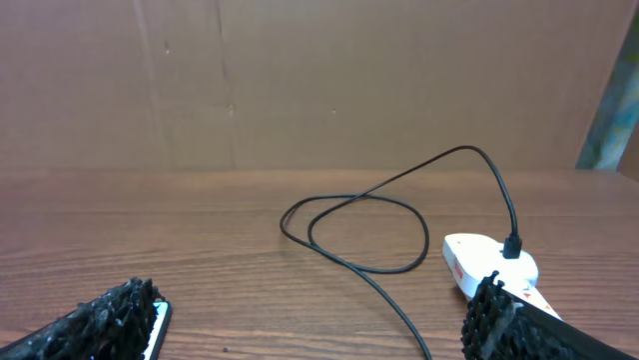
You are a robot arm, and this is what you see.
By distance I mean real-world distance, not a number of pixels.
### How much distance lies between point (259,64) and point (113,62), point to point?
26.2 cm

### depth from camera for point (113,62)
57.4 cm

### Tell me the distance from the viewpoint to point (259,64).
56.9 cm

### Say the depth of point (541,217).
47.0 cm

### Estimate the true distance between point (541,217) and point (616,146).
30.3 cm

